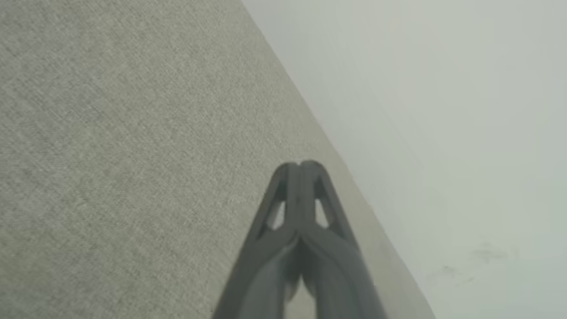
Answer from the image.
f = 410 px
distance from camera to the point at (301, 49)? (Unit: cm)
64.8 cm

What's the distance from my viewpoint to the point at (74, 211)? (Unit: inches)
7.1 in

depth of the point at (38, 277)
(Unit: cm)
16.1 cm

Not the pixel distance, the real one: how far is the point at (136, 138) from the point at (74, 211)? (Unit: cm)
5.1 cm

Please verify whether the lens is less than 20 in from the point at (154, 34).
Yes

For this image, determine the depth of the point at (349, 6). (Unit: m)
0.592 m

